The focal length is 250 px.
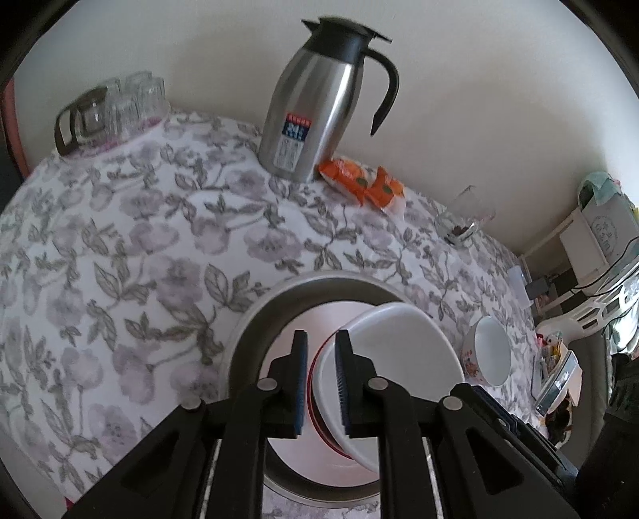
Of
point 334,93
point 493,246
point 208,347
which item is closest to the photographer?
point 208,347

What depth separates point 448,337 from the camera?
0.335m

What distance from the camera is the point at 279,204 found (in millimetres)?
345

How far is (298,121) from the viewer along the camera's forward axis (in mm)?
287

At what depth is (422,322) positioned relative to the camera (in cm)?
15.9

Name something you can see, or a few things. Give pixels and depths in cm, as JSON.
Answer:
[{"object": "white plate", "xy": [395, 359], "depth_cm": 17.3}, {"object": "white floral bowl", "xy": [489, 355], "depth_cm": 32.4}, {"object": "round metal tray", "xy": [255, 319], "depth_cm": 20.1}]

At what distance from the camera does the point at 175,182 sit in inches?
11.99

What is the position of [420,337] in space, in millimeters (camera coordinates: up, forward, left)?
(-44, 159, -72)

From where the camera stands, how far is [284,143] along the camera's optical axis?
0.320 metres

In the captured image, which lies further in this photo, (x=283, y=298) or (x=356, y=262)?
(x=356, y=262)

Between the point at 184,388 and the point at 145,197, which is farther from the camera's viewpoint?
the point at 145,197

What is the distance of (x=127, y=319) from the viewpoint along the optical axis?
0.203 metres

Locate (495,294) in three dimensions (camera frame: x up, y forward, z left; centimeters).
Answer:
(-4.5, 43.8, -39.1)

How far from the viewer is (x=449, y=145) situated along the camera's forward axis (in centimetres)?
42.5

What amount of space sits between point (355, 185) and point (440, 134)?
252mm

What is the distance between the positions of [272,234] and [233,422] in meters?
0.278

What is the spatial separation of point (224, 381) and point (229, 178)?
0.972ft

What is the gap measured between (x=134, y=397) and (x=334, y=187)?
41.7 cm
